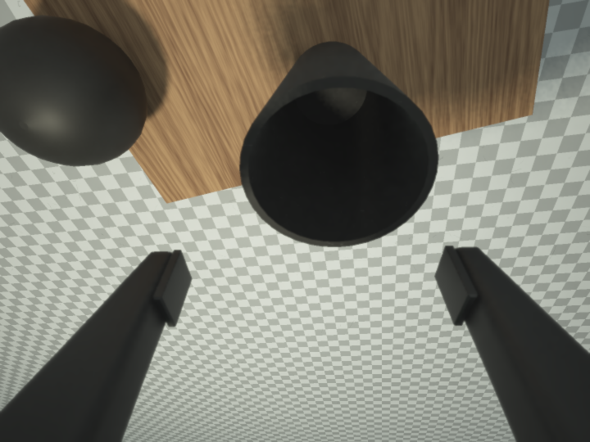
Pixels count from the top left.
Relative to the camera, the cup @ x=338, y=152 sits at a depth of 16.9 centimeters.
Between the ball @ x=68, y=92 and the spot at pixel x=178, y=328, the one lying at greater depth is the spot at pixel x=178, y=328.
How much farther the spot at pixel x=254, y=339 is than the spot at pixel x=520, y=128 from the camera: 17.1 centimeters.
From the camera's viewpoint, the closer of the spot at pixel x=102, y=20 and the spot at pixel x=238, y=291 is the spot at pixel x=102, y=20.
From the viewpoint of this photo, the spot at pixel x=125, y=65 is 14.9 centimeters away.
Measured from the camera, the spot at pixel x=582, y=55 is 16.2 centimeters away.
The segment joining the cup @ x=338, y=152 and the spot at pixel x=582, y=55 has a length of 13.1 centimeters.
